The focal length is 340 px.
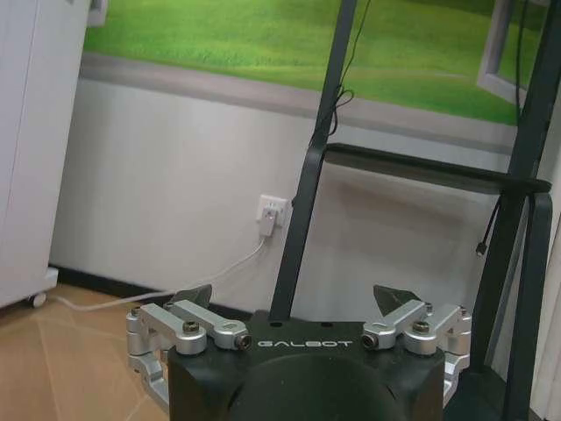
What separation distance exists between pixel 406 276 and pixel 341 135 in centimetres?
47.1

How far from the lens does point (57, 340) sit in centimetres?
82.5

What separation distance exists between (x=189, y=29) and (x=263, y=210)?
0.615 metres

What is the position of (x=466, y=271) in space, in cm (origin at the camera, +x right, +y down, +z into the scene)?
(56.8, 17.4, 101.6)

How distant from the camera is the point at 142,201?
1.115 meters

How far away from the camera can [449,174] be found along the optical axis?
0.746 m

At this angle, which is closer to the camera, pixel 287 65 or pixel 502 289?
pixel 502 289

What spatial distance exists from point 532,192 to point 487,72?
0.435 metres

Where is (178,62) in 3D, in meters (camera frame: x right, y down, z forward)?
(-0.308, -0.475, 1.077)

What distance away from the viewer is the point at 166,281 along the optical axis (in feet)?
3.674

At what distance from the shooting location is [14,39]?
70.2 centimetres

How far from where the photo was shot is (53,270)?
0.992 metres

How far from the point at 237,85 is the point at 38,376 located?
894 millimetres

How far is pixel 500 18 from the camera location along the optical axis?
0.971 metres

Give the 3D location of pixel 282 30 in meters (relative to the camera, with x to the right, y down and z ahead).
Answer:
(0.020, -0.557, 1.038)

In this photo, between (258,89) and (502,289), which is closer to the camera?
(502,289)

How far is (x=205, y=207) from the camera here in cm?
109.3

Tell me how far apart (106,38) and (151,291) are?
0.834m

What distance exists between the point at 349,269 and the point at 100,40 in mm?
1081

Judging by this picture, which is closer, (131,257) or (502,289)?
(502,289)

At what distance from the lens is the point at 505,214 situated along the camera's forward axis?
2.868 feet
